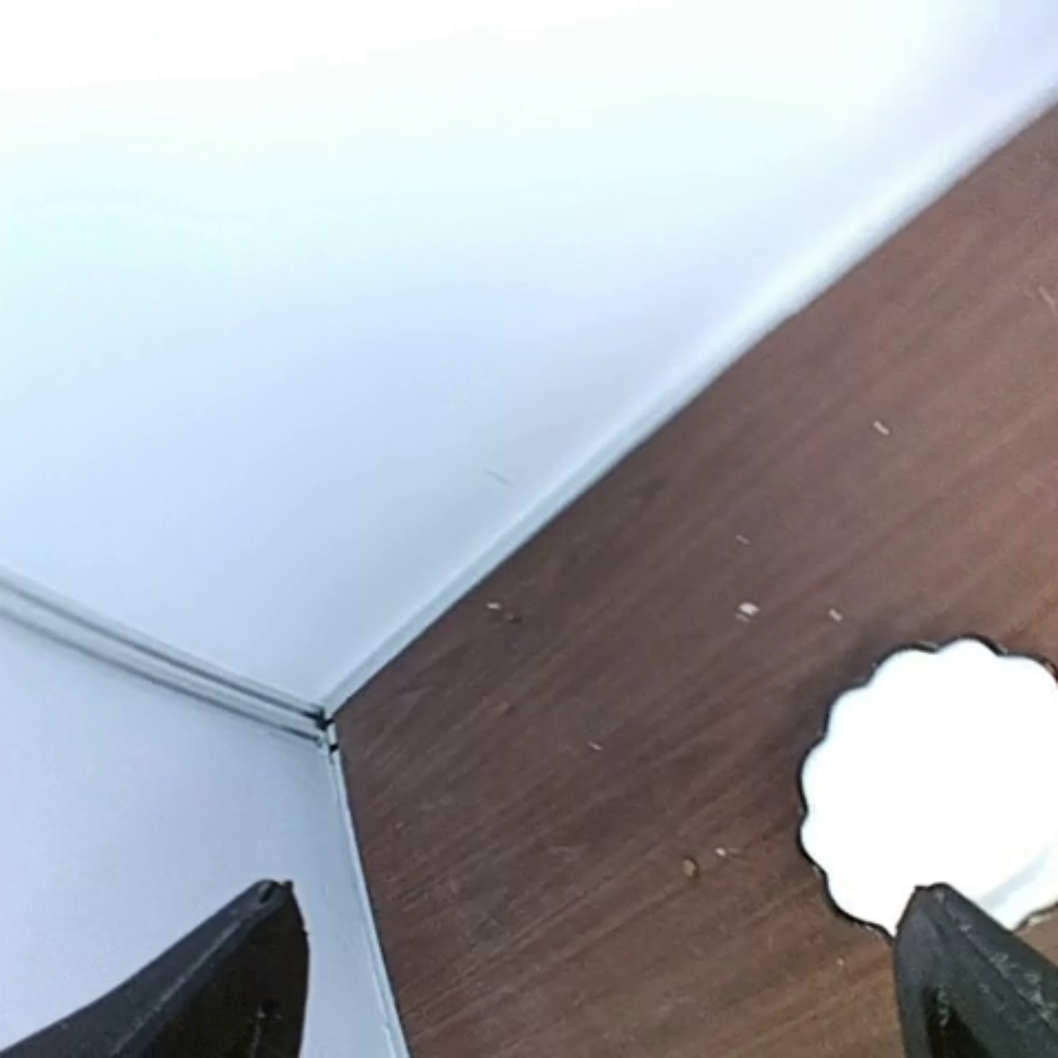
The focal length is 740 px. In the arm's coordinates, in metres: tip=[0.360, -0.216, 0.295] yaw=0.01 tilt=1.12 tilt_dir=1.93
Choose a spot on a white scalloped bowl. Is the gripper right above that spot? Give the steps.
White scalloped bowl: at (951, 772)
Where the gripper would land: (949, 940)
Gap right in the image ≈ 0.018 m
Gap up in the image ≈ 0.072 m
Image right, in the arm's axes = (cos(yaw), sin(yaw)) = (cos(0.01), sin(0.01)) = (1.000, 0.010)
Image up, in the arm's axes = (-sin(yaw), cos(yaw)) = (-0.010, 1.000)
Move = gap right × image right + gap up × image up = 0.018 × (1.000, 0.010) + 0.072 × (-0.010, 1.000) = (0.017, 0.072) m
Target = tip + move = (0.360, -0.216) + (0.017, 0.072) = (0.377, -0.144) m
Distance to move = √(0.017² + 0.072²) = 0.074 m
Lined up (within 0.02 m)? 0.074 ≥ 0.02, so no
